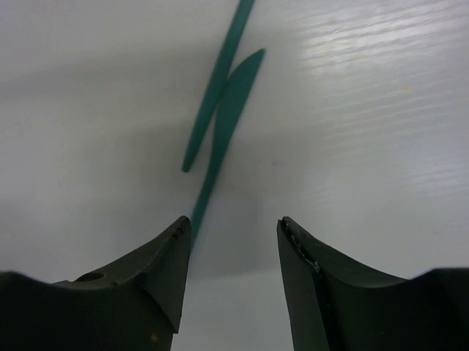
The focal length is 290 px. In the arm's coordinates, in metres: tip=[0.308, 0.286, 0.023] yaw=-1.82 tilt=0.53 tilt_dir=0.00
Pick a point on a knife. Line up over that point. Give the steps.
Knife: at (233, 96)
Spot straight below the gripper: (242, 196)
Offset right in the picture: about -0.005 m
Offset up in the picture: about 0.061 m
Picture right, in the arm's axes = (cos(yaw), sin(yaw)) = (cos(-1.82), sin(-1.82)) = (-0.247, -0.969)
Picture up, in the arm's axes = (-sin(yaw), cos(yaw)) = (0.969, -0.247)
Move = offset right * picture right + offset up * picture up = -0.005 * (-0.247, -0.969) + 0.061 * (0.969, -0.247) = (0.060, -0.010) m
Goal = tip + move = (0.308, 0.286) + (0.060, -0.010) = (0.368, 0.276) m
Distance to move = sqrt(0.060^2 + (-0.010)^2) = 0.061 m
Already lined up (within 0.02 m)? 0.061 >= 0.02, so no
